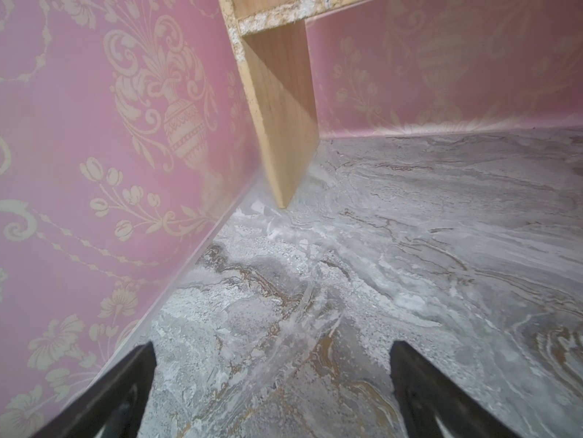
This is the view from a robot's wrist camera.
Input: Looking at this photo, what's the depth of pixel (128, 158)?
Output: 28.6cm.
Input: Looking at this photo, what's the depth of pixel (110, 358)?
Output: 28.8cm.
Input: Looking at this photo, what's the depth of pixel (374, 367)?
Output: 19.5cm.
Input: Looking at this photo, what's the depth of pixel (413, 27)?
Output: 37.4cm.
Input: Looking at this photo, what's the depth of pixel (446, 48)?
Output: 37.6cm.
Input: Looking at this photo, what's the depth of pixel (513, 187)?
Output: 29.9cm.
